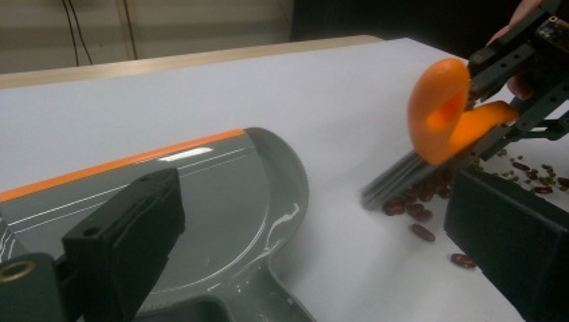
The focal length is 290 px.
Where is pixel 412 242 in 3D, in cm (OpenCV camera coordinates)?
(8.8, 5.6, 19.7)

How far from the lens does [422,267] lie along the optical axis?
182 mm

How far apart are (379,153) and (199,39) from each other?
1.408 meters

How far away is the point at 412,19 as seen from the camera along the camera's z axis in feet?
3.344

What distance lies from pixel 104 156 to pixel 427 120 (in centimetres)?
23.2

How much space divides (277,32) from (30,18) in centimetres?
110.6

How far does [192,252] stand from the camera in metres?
0.172

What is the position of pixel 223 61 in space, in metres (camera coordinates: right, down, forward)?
(-0.096, -0.159, 0.464)

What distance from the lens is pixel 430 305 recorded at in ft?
0.536

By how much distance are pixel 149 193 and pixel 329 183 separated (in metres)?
0.180

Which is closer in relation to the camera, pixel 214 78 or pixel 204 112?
pixel 204 112

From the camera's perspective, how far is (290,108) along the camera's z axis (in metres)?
0.328

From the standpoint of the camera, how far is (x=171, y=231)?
0.079 metres

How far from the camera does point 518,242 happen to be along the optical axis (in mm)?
64

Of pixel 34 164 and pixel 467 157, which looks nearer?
pixel 467 157

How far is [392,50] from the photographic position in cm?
56.3

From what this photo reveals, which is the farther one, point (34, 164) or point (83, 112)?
point (83, 112)

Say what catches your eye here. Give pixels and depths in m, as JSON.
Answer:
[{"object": "grey dustpan", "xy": [200, 201], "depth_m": 0.202}]
